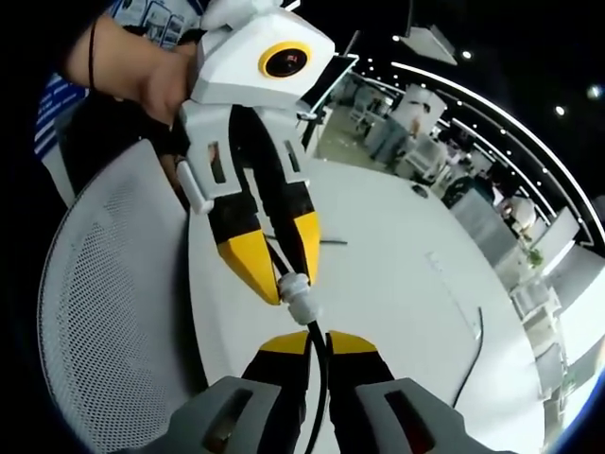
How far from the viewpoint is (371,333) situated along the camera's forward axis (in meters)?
0.288

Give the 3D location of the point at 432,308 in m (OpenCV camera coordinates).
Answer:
(0.276, 0.167, 0.375)

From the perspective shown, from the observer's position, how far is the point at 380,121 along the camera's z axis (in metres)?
3.351

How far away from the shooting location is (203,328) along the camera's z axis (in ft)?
0.681

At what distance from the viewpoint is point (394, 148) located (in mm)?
3131

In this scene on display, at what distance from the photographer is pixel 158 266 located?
217 millimetres

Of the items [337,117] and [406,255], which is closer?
[406,255]

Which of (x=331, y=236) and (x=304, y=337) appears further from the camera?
(x=331, y=236)

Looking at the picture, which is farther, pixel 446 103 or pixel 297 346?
pixel 446 103

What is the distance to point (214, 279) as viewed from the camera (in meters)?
0.260

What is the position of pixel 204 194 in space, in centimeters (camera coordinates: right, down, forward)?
(-5.4, -2.1, 9.0)

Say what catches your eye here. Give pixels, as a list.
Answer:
- black cable (323, 376)

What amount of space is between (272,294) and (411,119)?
362.5 cm

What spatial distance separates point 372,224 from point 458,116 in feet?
18.384

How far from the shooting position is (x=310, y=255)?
0.130 metres

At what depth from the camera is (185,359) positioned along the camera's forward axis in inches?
7.00

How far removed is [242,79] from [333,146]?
11.526ft

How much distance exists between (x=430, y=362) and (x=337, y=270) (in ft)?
0.874
